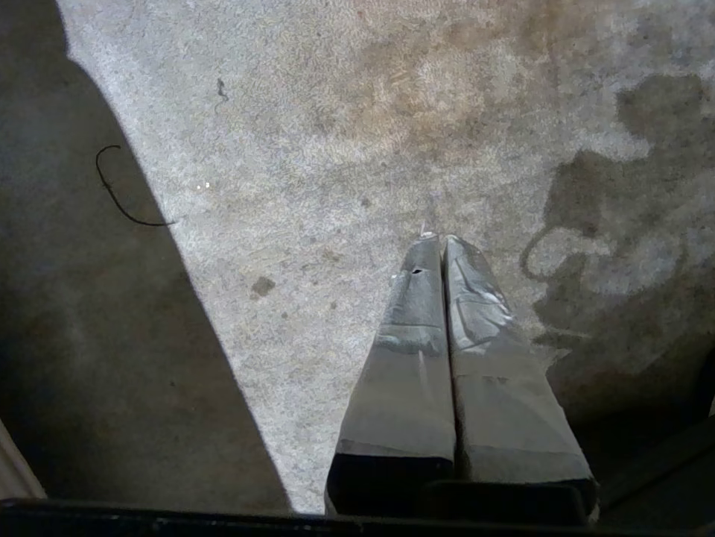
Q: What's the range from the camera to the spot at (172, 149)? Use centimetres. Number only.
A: 47.7
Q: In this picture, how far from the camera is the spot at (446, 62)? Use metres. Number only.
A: 0.422
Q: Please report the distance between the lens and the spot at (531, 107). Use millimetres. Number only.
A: 422
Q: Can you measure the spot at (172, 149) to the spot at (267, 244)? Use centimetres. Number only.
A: 12.6
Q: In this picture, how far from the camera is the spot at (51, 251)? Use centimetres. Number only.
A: 52.6
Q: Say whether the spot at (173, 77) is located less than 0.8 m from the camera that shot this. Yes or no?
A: Yes.
